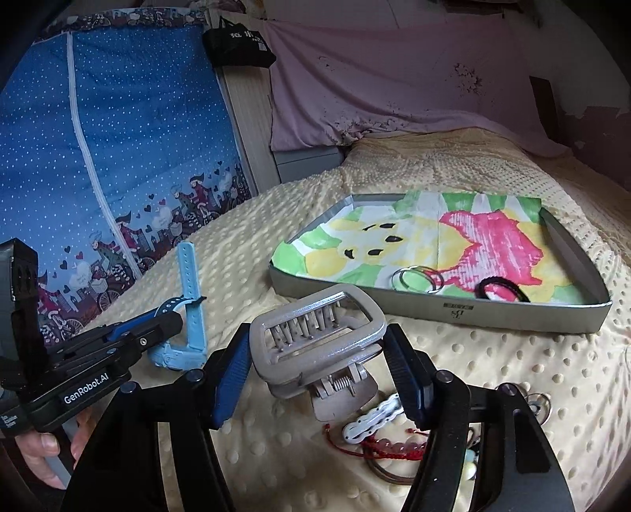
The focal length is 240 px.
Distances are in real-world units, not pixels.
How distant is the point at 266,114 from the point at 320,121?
389 mm

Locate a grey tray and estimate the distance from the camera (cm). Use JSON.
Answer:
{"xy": [433, 310], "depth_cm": 16.7}

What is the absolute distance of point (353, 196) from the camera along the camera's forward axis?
410mm

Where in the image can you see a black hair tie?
(501,289)

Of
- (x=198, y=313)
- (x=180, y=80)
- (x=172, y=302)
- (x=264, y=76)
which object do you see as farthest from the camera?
(x=264, y=76)

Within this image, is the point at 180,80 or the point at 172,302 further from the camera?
the point at 180,80

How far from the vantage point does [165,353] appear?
0.486 ft

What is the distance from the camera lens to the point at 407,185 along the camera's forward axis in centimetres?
45.9

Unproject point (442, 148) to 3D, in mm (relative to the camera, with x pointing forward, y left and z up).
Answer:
(801, -505, 472)

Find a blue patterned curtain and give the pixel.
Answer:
(118, 158)

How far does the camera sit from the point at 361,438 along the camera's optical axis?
4.23 inches

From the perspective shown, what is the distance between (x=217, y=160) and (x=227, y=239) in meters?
0.763

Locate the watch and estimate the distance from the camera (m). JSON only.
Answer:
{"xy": [189, 275], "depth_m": 0.188}

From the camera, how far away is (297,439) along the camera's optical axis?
116 mm

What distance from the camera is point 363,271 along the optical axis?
257 millimetres

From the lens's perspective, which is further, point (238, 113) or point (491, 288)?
point (238, 113)

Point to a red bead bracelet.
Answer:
[385,446]

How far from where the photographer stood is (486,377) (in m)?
0.126

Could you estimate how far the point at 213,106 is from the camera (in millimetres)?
876

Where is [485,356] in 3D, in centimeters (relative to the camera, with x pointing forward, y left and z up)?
(13.9, -12.5, -6.8)

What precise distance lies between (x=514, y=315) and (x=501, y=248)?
147 millimetres

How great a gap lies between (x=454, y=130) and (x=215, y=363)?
123.7 cm
